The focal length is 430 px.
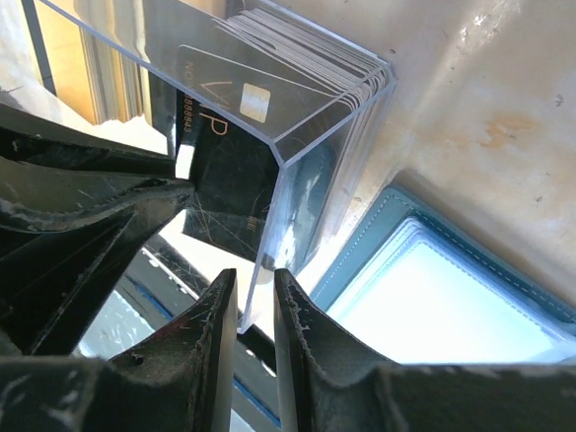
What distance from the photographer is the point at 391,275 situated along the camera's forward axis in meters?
0.17

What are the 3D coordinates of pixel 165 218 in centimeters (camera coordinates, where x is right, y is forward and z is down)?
(-4.2, 14.5, 0.1)

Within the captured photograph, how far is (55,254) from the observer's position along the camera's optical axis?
10.8cm

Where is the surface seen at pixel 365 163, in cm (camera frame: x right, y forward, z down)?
(2.9, 16.2, -2.0)

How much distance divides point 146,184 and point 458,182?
0.333 feet

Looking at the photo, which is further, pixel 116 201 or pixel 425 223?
pixel 425 223

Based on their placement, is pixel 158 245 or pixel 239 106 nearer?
pixel 239 106

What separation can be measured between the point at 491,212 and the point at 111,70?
0.575ft

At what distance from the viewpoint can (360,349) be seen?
81 mm

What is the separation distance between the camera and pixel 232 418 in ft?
1.37

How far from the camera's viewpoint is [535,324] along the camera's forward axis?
0.461ft

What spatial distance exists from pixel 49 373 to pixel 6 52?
0.37m

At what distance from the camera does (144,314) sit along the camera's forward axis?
1.365ft

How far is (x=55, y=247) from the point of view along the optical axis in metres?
0.11

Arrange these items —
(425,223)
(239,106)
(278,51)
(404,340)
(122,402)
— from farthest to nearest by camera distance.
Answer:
(404,340) → (425,223) → (278,51) → (239,106) → (122,402)

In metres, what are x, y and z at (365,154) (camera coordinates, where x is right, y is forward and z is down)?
(0.028, 0.158, -0.023)

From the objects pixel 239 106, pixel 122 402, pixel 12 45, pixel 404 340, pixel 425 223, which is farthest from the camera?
pixel 12 45

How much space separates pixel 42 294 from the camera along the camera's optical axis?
111mm

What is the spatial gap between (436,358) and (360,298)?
0.04 metres

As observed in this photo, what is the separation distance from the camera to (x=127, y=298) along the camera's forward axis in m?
0.42

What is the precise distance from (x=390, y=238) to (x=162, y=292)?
10.22 inches

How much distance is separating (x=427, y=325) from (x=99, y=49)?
18.7 cm

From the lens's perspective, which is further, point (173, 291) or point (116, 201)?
point (173, 291)
